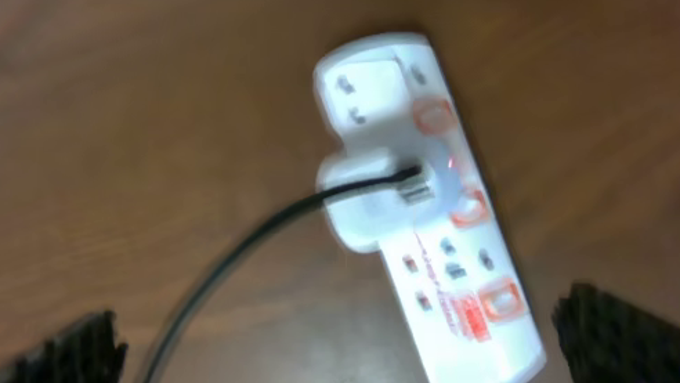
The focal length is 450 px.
I want to know how far the white adapter @ (369, 190) is from the camera. -> 22.5 cm
Depth reading at the surface at (494, 299)? -> 24.9 cm
What distance is the socket @ (437, 223) from the camera at? -> 22.8 cm
Is the surface at (203, 71) nearer the camera than the surface at (380, 215), or is it the reverse? -> the surface at (380, 215)
Let me know the depth of the surface at (267, 255). -> 29.9 cm
If you measured from the camera, would the surface at (455, 343) or the surface at (50, 147) be closer? -> the surface at (455, 343)
What's the distance to the surface at (212, 42) from the camera position? -> 29.6 cm
What's the distance between the white adapter @ (369, 190) and the surface at (203, 71)? -> 15.4 cm
